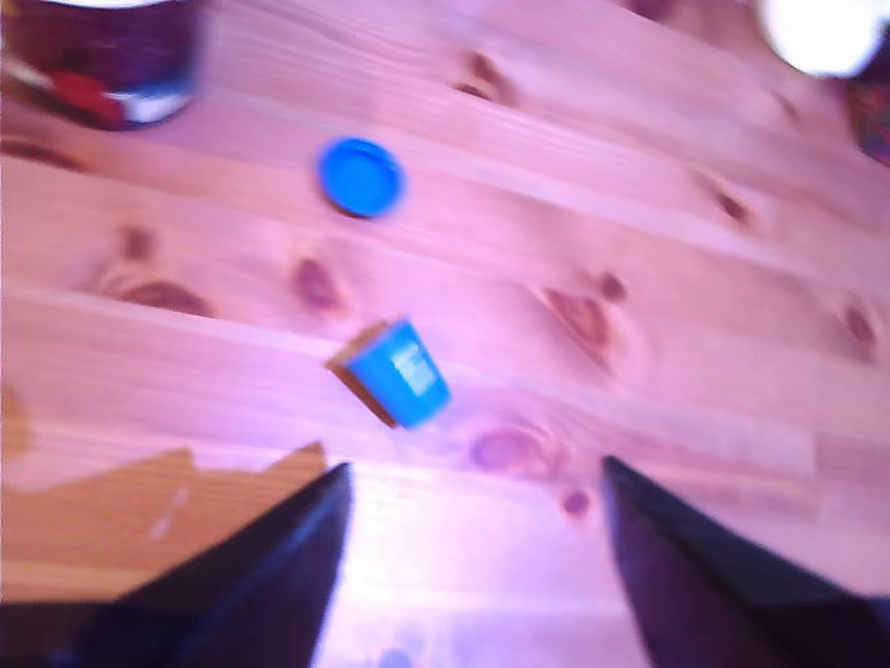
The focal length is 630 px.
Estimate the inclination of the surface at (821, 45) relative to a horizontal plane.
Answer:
about 66°
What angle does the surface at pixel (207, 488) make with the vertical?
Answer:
about 90°
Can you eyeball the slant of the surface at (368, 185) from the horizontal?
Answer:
about 2°
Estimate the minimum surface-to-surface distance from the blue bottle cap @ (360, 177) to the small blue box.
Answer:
about 5.8 centimetres
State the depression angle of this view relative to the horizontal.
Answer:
about 64°
